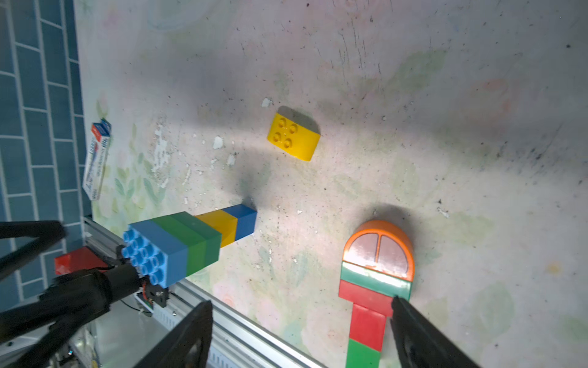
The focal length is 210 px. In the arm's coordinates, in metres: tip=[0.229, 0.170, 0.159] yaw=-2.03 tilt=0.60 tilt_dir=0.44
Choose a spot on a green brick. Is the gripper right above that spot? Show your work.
Green brick: pixel (362, 355)
Spot straight below the gripper: (355, 236)
Offset right in the picture ≈ 0.010 m
Offset up in the picture ≈ -0.115 m
Picture right, in the arm's axes = (cos(yaw), sin(yaw)) = (cos(-2.03), sin(-2.03)) = (-0.443, -0.896)
Picture up, in the arm's axes = (-sin(yaw), cos(yaw)) = (0.896, -0.443)
Move = offset right × picture right + offset up × picture up = 0.010 × (-0.443, -0.896) + (-0.115) × (0.896, -0.443) = (-0.107, 0.042) m
Goal = tip + move = (0.229, 0.170) + (-0.107, 0.042) = (0.122, 0.212) m
Length of the move = √((-0.107)² + 0.042²) = 0.115 m
Lined up (within 0.02 m)? 0.115 ≥ 0.02, so no
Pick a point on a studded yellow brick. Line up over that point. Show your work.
Studded yellow brick: pixel (291, 137)
Spot straight below the gripper: (355, 236)
Offset right in the picture ≈ -0.076 m
Offset up in the picture ≈ 0.091 m
Picture right, in the arm's axes = (cos(yaw), sin(yaw)) = (cos(-2.03), sin(-2.03)) = (-0.443, -0.896)
Picture up, in the arm's axes = (-sin(yaw), cos(yaw)) = (0.896, -0.443)
Move = offset right × picture right + offset up × picture up = -0.076 × (-0.443, -0.896) + 0.091 × (0.896, -0.443) = (0.115, 0.028) m
Goal = tip + move = (0.229, 0.170) + (0.115, 0.028) = (0.344, 0.198) m
Length of the move = √(0.115² + 0.028²) = 0.118 m
Already lined up (within 0.02 m)? 0.118 ≥ 0.02, so no
